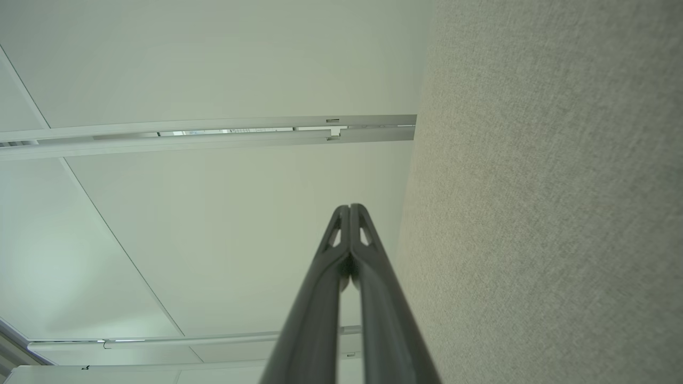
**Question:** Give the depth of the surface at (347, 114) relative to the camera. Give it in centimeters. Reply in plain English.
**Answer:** The surface at (347, 114) is at a depth of 69.1 centimeters.

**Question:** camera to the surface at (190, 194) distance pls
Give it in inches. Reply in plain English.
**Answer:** The surface at (190, 194) lies at roughly 28.5 inches from the camera.

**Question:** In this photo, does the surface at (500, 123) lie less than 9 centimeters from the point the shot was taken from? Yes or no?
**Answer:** no

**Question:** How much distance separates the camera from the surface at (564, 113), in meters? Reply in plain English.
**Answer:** Seen from the camera, the surface at (564, 113) lies at a depth of 0.140 meters.

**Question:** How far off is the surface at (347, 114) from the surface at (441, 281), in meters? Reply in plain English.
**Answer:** The distance of the surface at (441, 281) from the surface at (347, 114) is about 0.504 meters.

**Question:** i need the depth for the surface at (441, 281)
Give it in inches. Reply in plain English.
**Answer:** Looking through the camera, the surface at (441, 281) is about 11.8 inches away.

